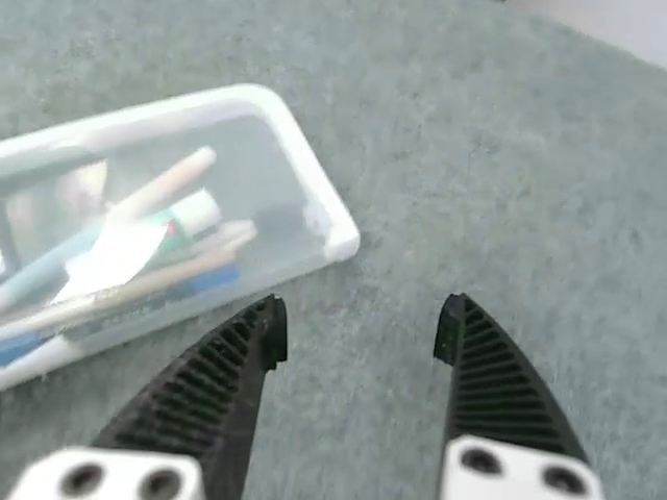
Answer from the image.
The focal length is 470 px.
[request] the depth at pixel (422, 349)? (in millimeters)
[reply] 285 mm, roughly.
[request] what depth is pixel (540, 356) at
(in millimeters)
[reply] Somewhere near 304 mm.
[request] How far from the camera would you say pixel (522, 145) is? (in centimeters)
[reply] It's 36 cm away.
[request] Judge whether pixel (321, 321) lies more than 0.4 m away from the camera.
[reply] Nope
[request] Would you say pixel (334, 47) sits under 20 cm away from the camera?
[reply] Nope
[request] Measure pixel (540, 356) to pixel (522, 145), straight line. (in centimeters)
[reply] About 16 cm apart.
